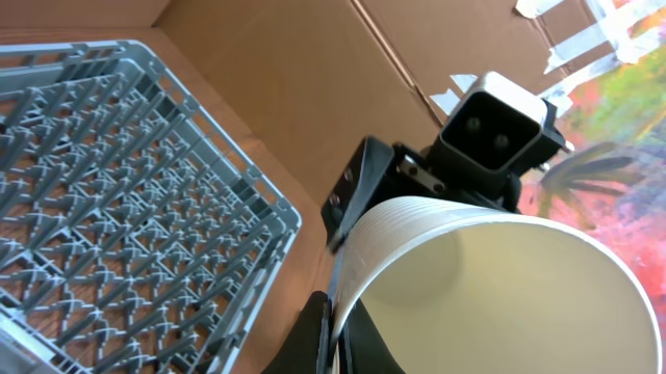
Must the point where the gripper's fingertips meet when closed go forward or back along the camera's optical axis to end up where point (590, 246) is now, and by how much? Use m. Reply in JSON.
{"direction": "back", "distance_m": 0.020}

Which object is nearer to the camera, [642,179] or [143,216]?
[143,216]

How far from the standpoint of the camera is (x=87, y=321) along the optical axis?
40.8 centimetres

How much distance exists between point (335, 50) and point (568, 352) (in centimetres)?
87.7

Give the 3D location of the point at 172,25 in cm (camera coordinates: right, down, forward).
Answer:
(-43.3, -43.5, 89.7)

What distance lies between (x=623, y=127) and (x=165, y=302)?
1110 mm

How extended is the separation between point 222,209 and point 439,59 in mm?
635

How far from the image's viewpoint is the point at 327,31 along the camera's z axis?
0.86m

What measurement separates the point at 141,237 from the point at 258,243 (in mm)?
242

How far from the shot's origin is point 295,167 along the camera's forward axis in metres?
1.03

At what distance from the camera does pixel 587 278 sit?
0.08 metres

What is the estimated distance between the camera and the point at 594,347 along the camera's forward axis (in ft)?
0.28

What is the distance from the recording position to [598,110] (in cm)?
85.2

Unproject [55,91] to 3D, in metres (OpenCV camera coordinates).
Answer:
(-0.444, -0.153, 0.534)

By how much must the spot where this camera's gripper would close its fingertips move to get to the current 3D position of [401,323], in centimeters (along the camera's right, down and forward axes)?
(2.7, 2.0, 3.7)

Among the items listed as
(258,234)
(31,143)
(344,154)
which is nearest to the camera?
(31,143)

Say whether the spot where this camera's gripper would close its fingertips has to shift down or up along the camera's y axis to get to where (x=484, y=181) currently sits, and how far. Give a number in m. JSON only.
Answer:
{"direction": "up", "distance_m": 0.038}

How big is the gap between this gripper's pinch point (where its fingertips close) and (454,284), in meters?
0.06

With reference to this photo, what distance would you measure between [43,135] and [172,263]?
0.26 meters

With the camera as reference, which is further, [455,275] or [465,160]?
[465,160]

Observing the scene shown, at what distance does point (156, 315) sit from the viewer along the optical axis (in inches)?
18.79

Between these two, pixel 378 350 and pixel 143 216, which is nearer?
pixel 378 350

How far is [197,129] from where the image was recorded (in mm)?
701

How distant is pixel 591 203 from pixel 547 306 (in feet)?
3.63

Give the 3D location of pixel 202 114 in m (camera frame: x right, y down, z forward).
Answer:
(-0.271, -0.150, 0.693)

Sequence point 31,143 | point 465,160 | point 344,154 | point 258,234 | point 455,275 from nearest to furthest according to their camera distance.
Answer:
point 455,275, point 465,160, point 31,143, point 258,234, point 344,154

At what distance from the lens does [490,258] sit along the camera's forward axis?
115mm
